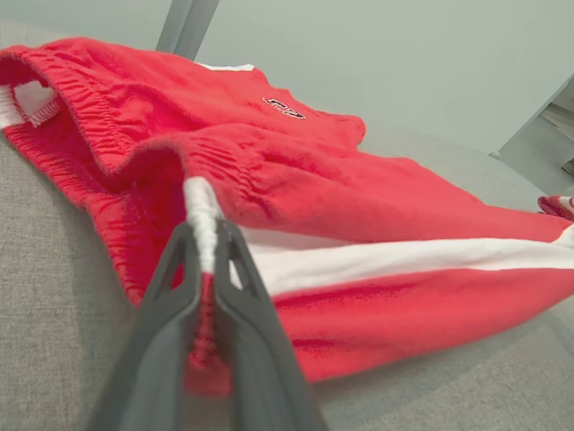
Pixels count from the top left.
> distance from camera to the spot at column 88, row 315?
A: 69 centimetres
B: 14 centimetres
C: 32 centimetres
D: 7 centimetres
B: 14 centimetres
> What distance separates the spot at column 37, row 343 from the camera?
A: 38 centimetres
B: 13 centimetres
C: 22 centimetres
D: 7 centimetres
B: 13 centimetres
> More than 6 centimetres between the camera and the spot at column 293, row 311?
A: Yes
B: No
A: Yes
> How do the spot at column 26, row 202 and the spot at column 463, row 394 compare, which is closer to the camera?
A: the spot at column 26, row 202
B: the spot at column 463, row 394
A: the spot at column 26, row 202
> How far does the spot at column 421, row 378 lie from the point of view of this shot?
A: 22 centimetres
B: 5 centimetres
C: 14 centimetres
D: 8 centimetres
A: 22 centimetres
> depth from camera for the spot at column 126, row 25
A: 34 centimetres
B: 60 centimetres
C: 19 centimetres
B: 60 centimetres
